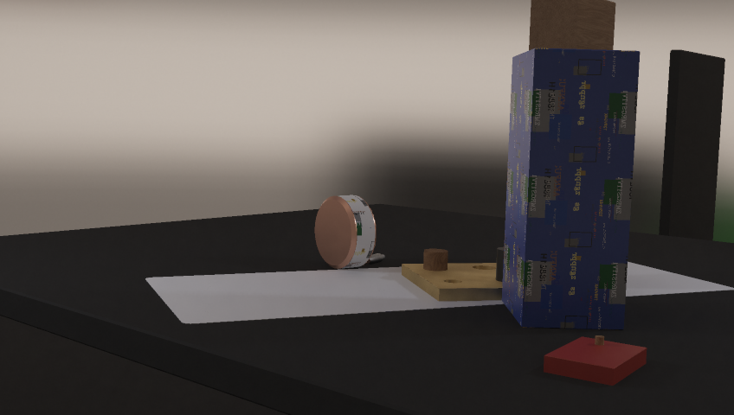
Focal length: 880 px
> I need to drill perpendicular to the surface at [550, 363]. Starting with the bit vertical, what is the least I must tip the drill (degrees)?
90 deg
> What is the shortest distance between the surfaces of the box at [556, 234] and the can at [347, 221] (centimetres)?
19.0 centimeters
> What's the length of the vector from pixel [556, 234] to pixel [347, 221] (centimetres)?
30.8 centimeters
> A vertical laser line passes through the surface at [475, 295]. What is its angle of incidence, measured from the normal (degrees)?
90 deg
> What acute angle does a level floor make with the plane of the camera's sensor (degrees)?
84 deg
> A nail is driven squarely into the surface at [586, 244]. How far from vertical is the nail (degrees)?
90 deg
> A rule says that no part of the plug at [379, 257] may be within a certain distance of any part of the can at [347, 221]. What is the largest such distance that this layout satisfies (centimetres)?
1.8 centimeters
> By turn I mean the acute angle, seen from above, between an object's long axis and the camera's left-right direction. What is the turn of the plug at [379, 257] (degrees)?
59 deg
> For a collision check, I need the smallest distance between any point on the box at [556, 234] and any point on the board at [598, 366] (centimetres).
7.4 centimeters
